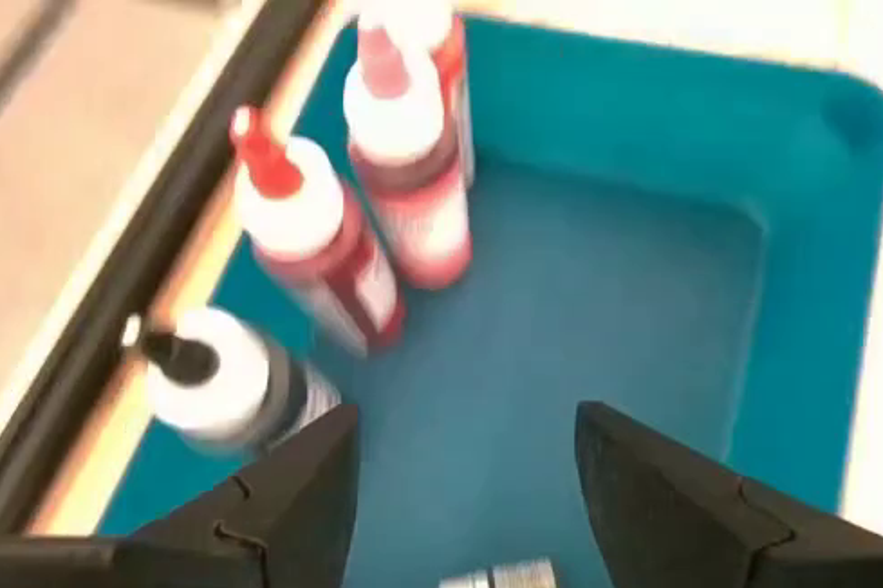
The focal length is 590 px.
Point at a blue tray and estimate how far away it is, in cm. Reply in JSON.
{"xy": [661, 294], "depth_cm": 23.2}
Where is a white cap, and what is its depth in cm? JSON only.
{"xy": [208, 408], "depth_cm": 14.2}
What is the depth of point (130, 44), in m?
1.462
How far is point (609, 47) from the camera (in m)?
0.198
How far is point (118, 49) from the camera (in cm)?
146.1
